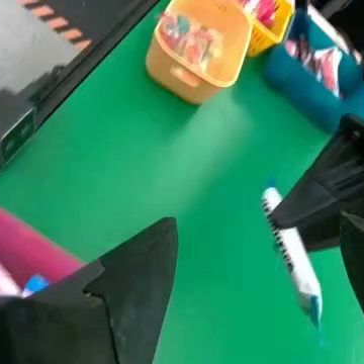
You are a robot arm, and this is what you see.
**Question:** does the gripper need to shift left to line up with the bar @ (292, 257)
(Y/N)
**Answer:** N

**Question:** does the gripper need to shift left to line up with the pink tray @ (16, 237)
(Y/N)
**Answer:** Y

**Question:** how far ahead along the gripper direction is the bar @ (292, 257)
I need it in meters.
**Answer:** 0.049m

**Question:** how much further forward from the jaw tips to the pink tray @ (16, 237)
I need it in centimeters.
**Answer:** 9.3cm

